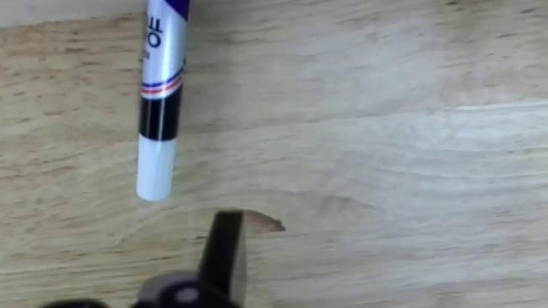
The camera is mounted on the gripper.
The distance between the lens and pixel 334,282 is 0.285 metres.
The distance between the lens and pixel 364,247 is 0.276 metres.
The distance between the lens and pixel 402,19 is 0.227 metres.
The distance between the lens and pixel 161,262 is 0.286 metres.
The distance between the lens and pixel 144,66 is 0.230 metres.
